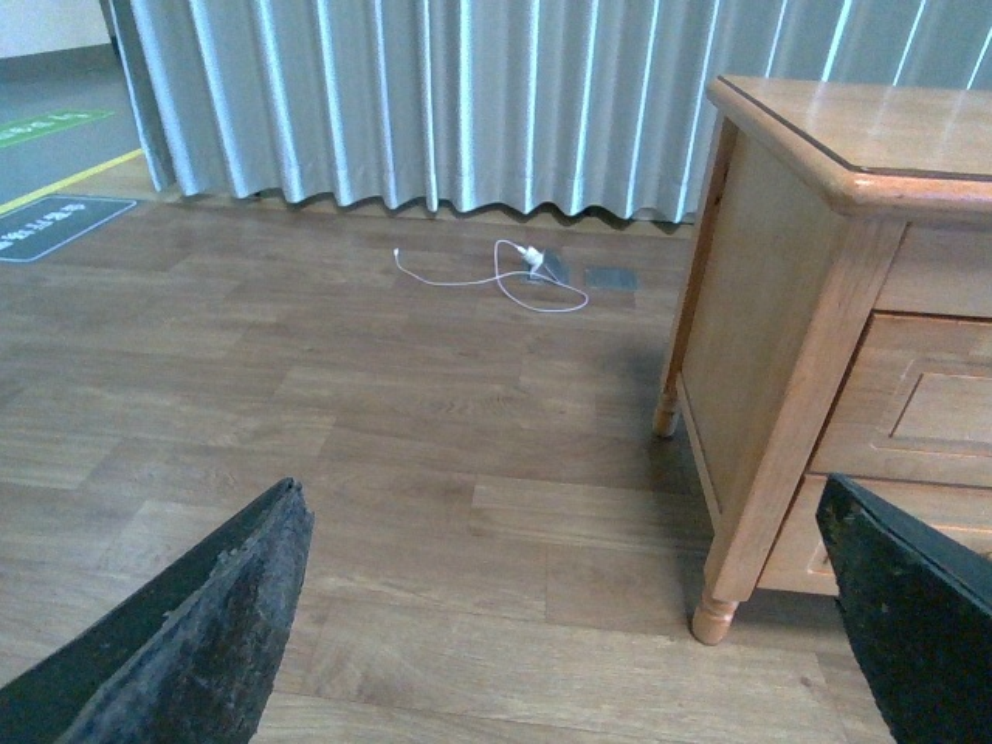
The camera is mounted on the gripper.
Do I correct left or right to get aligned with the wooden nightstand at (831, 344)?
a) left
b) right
b

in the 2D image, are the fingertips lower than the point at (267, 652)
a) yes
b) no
b

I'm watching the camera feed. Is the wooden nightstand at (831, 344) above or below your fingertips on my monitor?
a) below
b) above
b

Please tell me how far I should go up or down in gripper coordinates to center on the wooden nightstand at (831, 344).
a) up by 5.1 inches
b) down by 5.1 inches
b

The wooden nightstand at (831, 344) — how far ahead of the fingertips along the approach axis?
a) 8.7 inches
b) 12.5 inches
b

